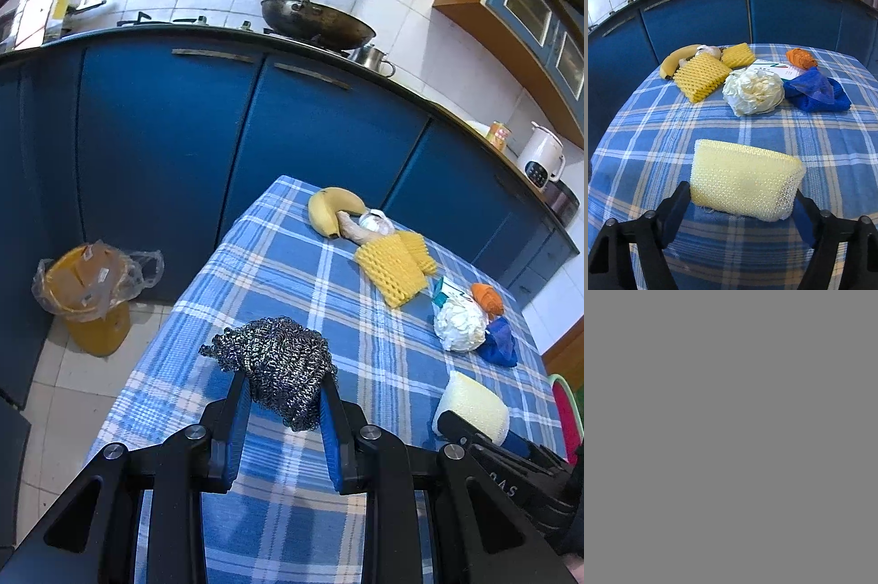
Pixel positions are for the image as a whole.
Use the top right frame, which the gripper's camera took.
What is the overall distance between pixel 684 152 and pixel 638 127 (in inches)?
3.97

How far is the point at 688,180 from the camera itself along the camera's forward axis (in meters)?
0.137

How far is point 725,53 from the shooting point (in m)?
0.266

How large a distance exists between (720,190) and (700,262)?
6.5cm

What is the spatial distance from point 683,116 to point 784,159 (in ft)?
0.475

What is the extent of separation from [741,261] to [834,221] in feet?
0.243

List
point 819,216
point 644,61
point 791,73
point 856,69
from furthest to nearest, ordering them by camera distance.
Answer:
point 644,61 → point 856,69 → point 791,73 → point 819,216

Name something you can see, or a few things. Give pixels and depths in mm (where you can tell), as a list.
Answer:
- blue cloth (840, 100): 148 mm
- orange wad (800, 57): 171 mm
- crumpled white paper ball (753, 91): 145 mm
- pale yellow sponge (742, 175): 103 mm
- printed card (773, 70)
- banana (675, 58): 271 mm

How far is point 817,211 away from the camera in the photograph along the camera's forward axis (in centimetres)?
7.4

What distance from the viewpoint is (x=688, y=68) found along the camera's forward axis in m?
0.213

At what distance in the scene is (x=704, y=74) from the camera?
203mm

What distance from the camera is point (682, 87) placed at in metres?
0.207

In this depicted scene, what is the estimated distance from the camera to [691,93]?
194 millimetres

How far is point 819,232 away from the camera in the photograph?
0.060 metres

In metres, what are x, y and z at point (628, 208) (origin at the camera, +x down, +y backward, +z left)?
(0.068, -0.123, 0.112)

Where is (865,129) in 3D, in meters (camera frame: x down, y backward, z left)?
(-0.019, -0.138, -0.169)

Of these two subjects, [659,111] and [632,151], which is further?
[659,111]

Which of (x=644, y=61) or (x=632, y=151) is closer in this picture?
(x=632, y=151)
